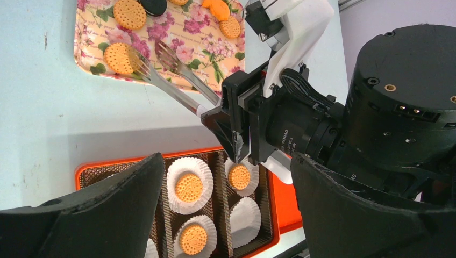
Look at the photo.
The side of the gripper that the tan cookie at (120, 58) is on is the left.
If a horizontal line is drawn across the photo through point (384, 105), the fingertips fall below it.
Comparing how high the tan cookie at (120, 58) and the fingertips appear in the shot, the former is higher.
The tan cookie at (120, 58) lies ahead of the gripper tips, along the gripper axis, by 22.5 centimeters.
